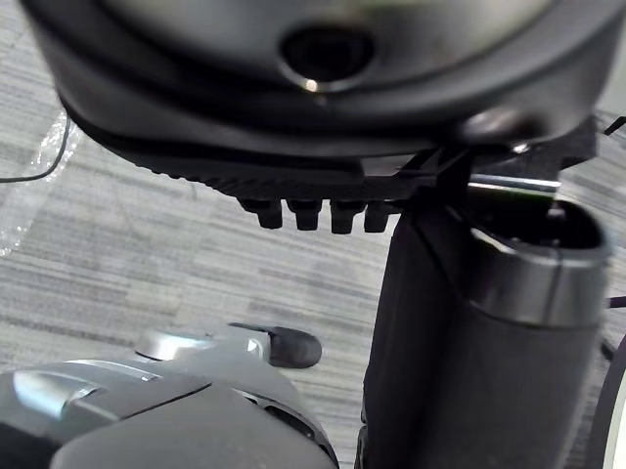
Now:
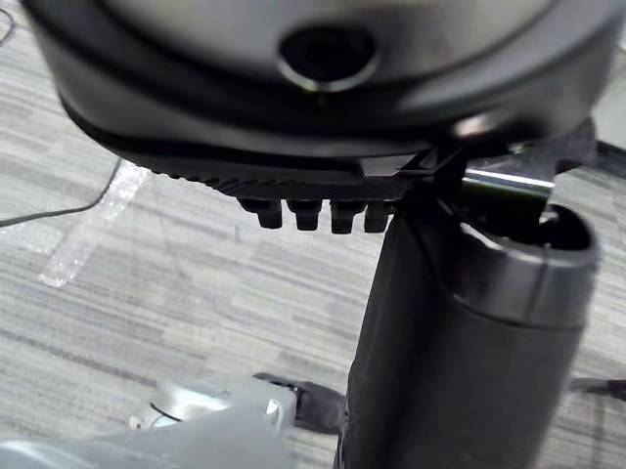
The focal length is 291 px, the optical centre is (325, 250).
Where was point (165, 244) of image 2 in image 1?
[115, 205]
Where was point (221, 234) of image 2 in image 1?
[174, 191]
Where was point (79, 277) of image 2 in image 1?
[26, 244]
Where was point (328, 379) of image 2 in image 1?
[298, 323]
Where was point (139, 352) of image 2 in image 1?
[103, 314]
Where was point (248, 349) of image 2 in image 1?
[217, 303]
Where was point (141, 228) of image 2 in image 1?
[86, 188]
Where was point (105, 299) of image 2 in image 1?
[57, 265]
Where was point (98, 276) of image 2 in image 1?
[46, 241]
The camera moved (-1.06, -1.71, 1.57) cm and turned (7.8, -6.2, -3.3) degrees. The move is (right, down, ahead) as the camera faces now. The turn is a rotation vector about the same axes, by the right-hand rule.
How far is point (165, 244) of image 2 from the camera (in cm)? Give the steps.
Match in image 1: (115, 205)
Lens distortion: small
Corrected for the turn = (115, 205) rotated by (-7.8, 6.2, 3.3) degrees = (164, 236)
Parallax in y = 236 - 244 = -8 px, too small to triangulate
Depth ~ 58.6 cm
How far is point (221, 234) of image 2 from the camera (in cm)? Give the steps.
Match in image 1: (174, 191)
Lens distortion: small
Corrected for the turn = (174, 191) rotated by (-7.8, 6.2, 3.3) degrees = (217, 226)
Parallax in y = 226 - 234 = -8 px, too small to triangulate
Depth ~ 61.2 cm
